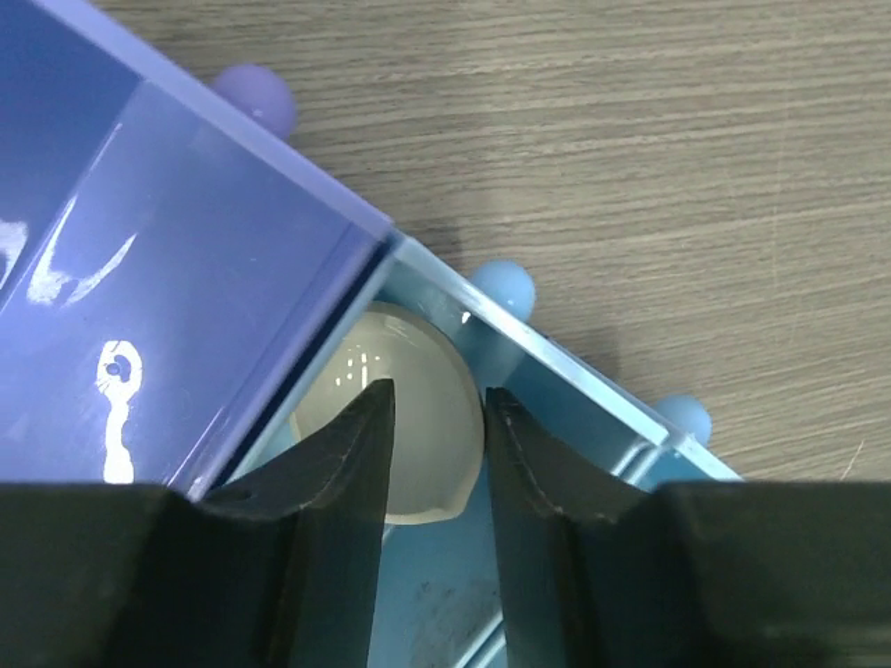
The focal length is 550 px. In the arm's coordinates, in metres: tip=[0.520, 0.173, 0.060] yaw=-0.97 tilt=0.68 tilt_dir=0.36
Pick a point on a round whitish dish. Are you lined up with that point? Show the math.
Round whitish dish: at (391, 344)
Where the gripper would land, going straight down: (437, 399)
Gap right in the picture ≈ -0.012 m
Gap up in the picture ≈ 0.016 m
Picture right, in the arm's axes = (cos(yaw), sin(yaw)) = (cos(-0.97), sin(-0.97)) = (0.565, -0.825)
Picture up, in the arm's axes = (-sin(yaw), cos(yaw)) = (0.825, 0.565)
Move = gap right * picture right + gap up * picture up = -0.012 * (0.565, -0.825) + 0.016 * (0.825, 0.565) = (0.006, 0.019) m
Target = tip + move = (0.520, 0.173) + (0.006, 0.019) = (0.526, 0.192) m
Length of the move = sqrt(0.006^2 + 0.019^2) = 0.01992 m
Lined up (within 0.02 m)? 0.01992 < 0.02, so yes
